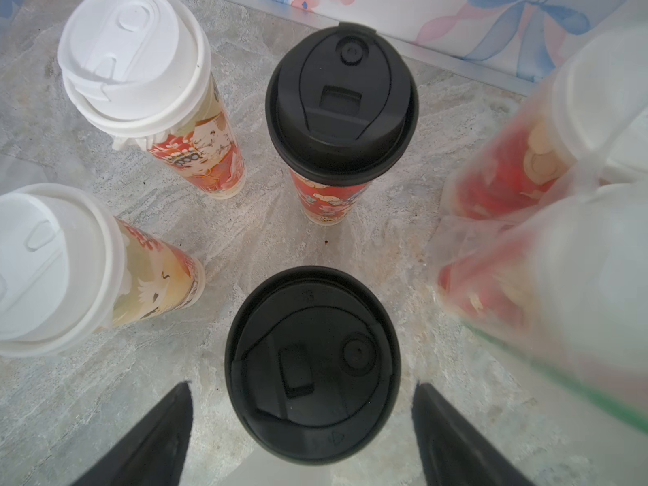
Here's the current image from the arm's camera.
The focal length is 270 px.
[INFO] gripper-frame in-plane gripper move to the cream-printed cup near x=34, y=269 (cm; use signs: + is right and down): (-14, -2)
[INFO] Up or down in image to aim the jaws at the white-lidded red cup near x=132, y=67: up
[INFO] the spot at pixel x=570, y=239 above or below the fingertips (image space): above
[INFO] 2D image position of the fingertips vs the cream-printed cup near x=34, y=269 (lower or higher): lower
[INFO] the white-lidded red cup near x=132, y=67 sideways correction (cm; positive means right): -10
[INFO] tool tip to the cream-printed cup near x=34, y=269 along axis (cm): 5
